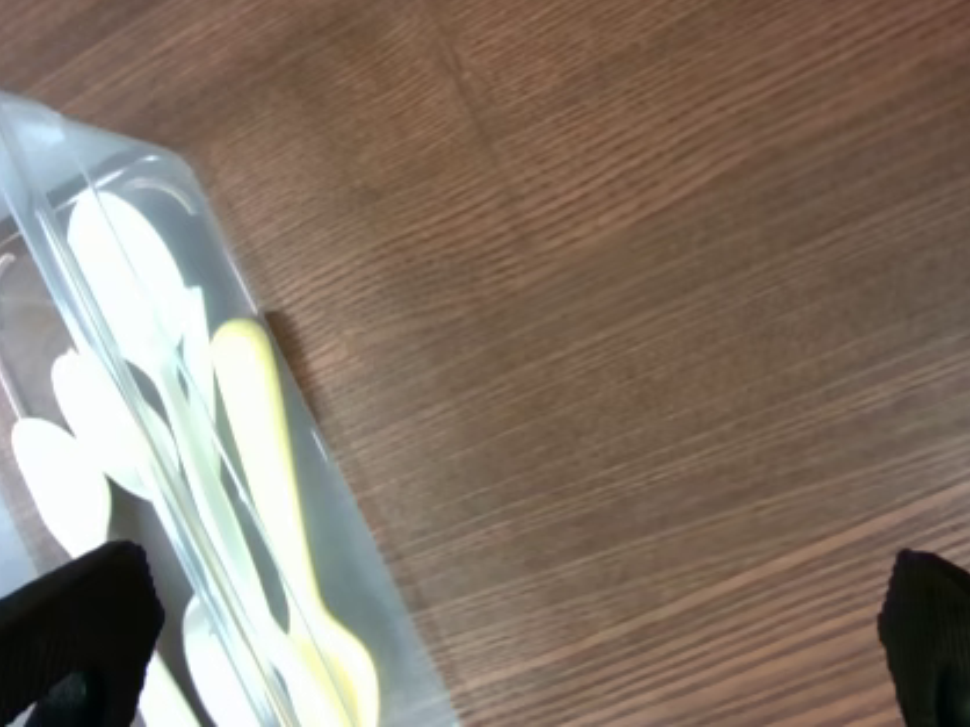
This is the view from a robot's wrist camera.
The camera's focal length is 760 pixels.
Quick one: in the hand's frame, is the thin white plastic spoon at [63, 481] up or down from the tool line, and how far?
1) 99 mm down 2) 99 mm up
1) 99 mm down
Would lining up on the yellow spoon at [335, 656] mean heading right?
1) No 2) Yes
1) No
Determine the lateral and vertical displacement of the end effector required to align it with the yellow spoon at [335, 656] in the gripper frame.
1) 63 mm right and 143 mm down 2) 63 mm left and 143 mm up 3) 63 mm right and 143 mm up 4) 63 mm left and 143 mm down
4) 63 mm left and 143 mm down
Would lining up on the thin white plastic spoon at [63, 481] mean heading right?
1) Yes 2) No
2) No
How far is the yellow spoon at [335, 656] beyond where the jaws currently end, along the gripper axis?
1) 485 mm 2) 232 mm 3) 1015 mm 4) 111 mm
4) 111 mm
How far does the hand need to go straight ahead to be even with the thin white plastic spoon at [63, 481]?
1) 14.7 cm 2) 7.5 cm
1) 14.7 cm
